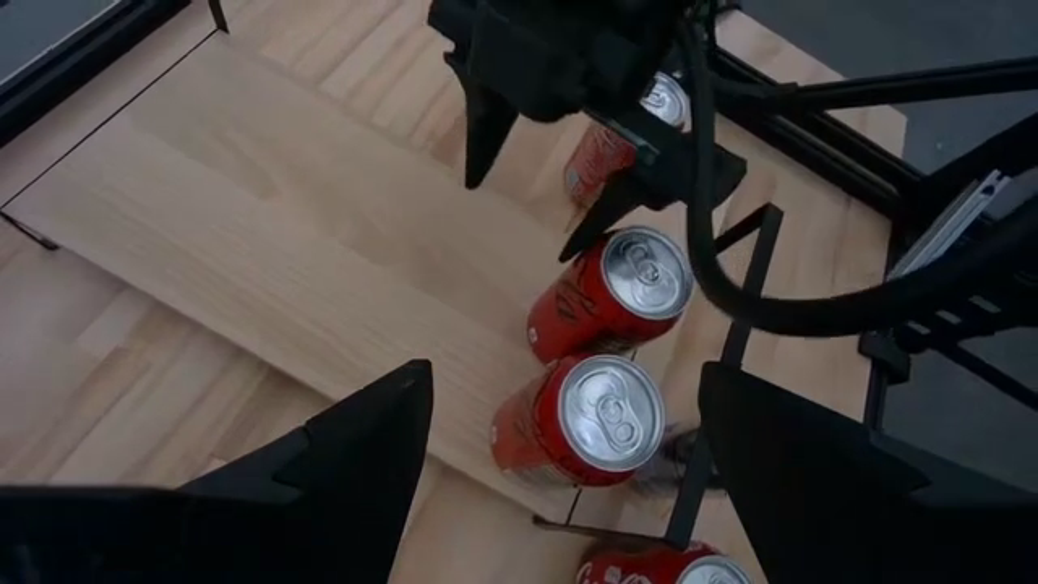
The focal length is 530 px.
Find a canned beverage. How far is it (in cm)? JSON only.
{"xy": [578, 427], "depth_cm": 24.2}
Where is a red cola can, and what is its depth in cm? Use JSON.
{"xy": [604, 154], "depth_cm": 42.3}
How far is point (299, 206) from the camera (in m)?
0.371
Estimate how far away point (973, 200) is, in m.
0.528
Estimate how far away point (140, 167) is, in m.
0.350
